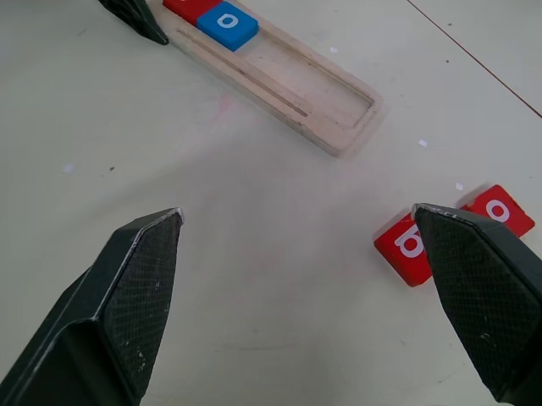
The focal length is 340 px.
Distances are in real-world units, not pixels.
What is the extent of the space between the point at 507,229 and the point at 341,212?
0.354 feet

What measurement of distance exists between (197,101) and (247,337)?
0.139 meters

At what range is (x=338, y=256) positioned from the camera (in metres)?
0.167

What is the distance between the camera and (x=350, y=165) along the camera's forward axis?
19.3 centimetres

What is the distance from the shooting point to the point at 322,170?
190 mm

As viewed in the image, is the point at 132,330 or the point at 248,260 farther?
the point at 248,260

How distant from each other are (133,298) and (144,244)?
0.039 ft

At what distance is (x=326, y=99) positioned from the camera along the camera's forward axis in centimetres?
21.4

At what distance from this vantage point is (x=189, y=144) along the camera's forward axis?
0.187m

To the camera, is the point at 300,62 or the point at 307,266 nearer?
the point at 307,266

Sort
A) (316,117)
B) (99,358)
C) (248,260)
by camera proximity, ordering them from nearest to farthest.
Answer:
(99,358) < (248,260) < (316,117)

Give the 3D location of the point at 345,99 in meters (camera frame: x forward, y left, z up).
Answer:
(0.215, -0.050, 0.066)

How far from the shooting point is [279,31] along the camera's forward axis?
0.759 feet

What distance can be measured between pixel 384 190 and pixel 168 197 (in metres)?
0.117

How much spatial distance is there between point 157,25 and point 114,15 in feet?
0.114

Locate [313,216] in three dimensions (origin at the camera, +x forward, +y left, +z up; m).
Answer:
(0.176, -0.024, -0.008)

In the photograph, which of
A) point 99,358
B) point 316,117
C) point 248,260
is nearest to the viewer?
point 99,358

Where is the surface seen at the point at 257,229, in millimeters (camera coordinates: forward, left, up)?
(168, 5, -14)

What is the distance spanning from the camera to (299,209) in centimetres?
17.7

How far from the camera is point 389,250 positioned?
6.63 inches

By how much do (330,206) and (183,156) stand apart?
0.278 ft

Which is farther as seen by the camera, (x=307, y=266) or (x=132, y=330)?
(x=307, y=266)

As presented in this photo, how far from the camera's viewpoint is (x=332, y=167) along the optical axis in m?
0.191
